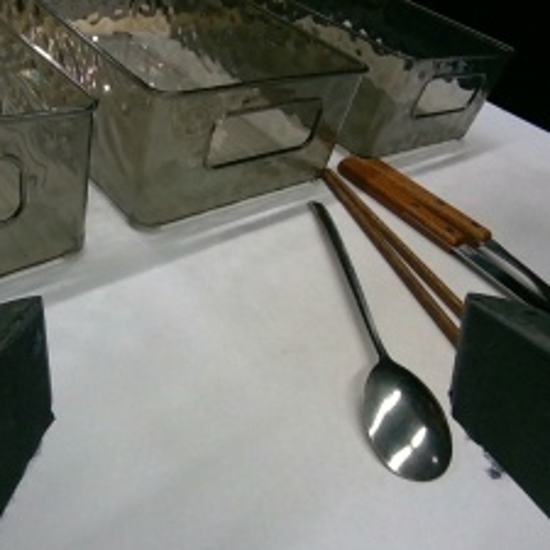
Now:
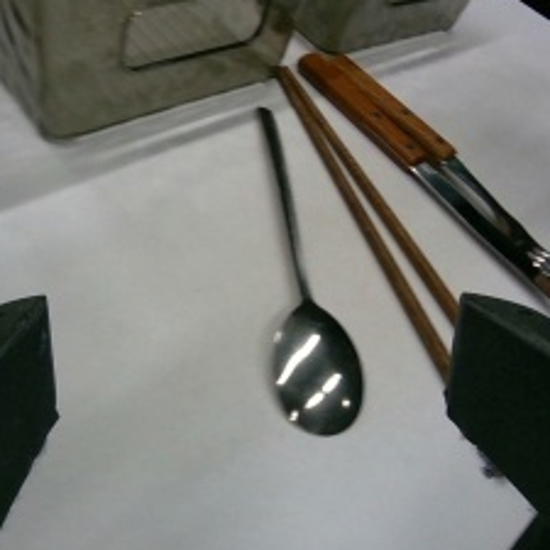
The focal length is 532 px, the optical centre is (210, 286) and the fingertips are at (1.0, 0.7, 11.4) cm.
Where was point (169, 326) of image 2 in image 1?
[263, 382]
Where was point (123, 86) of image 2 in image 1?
[202, 183]
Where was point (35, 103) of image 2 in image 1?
[130, 197]
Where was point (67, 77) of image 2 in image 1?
[160, 173]
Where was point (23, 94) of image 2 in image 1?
[115, 190]
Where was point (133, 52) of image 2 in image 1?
[213, 154]
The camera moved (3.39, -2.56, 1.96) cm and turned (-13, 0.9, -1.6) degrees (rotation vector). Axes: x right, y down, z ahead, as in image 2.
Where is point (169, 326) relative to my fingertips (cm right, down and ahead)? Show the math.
In image 1: (263, 382)
Lens distortion: small
Corrected for the turn = (263, 382) rotated by (13, -0.9, 1.6) degrees = (253, 262)
Disparity in x = 253 − 169 = 84 px
Pixels from centre = 253 − 210 = 43 px
Depth = (focal length × move right − pixels from centre × move ahead) ÷ disparity = (532 × 3.39 − 43 × 1.96) ÷ 84 = (1803.48 − 84.28) ÷ 84 = 1719.2 ÷ 84 = 20.5 cm
Right of the camera = (x − centre x) × depth ÷ focal length = (169 − 210) × 20.5 ÷ 532 = -1.6 cm
Down from the camera = (y − centre y) × depth ÷ focal length = (326 − 286) × 20.5 ÷ 532 = 1.5 cm
Offset = (right, down, depth) − fingertips = (-1.6, 1.5, 20.5) − (1.0, 0.7, 11.4) = (-2.6, 0.8, 9.1) cm
Between the fingers? no
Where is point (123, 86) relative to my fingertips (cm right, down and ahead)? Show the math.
In image 1: (202, 183)
Lens distortion: small
Corrected for the turn = (202, 183) rotated by (13, -0.9, 1.6) degrees = (198, 49)
Disparity in x = 198 − 123 = 75 px
Pixels from centre = 198 − 210 = -12 px
Depth = (focal length × move right − pixels from centre × move ahead) ÷ disparity = (532 × 3.39 − (-12) × 1.96) ÷ 75 = (1803.48 − (-23.52)) ÷ 75 = 1827 ÷ 75 = 24.4 cm
Right of the camera = (x − centre x) × depth ÷ focal length = (123 − 210) × 24.4 ÷ 532 = -4.0 cm
Down from the camera = (y − centre y) × depth ÷ focal length = (86 − 286) × 24.4 ÷ 532 = -9.2 cm
Offset = (right, down, depth) − fingertips = (-4.0, -9.2, 24.4) − (1.0, 0.7, 11.4) = (-5.0, -9.9, 13.0) cm
Between the fingers? no
